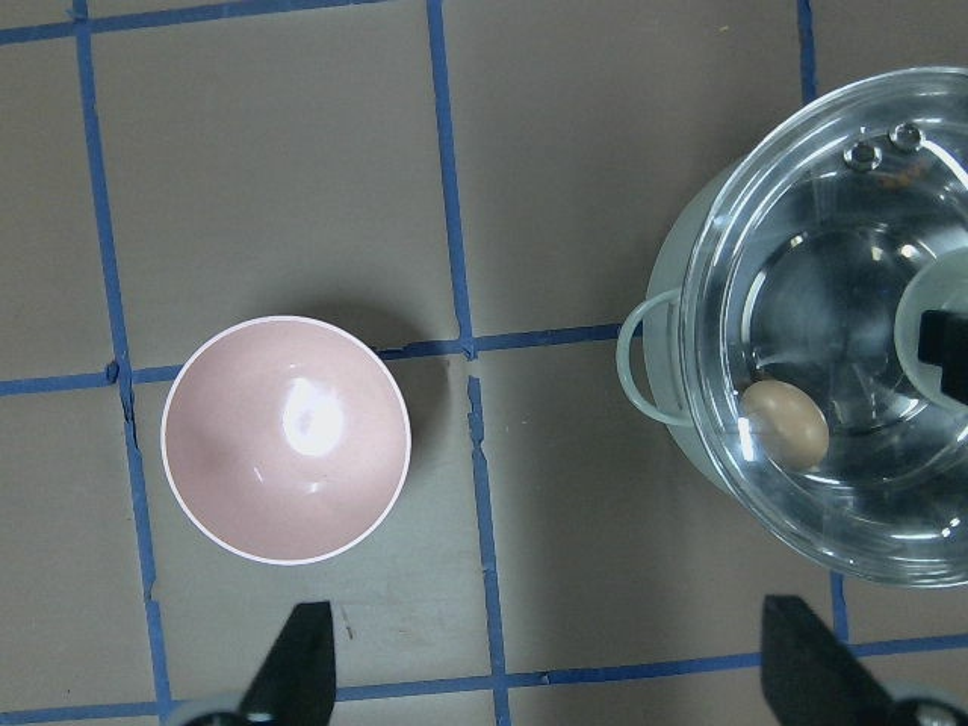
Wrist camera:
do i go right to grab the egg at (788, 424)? Yes
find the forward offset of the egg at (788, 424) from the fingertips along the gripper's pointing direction The egg at (788, 424): 24 cm.
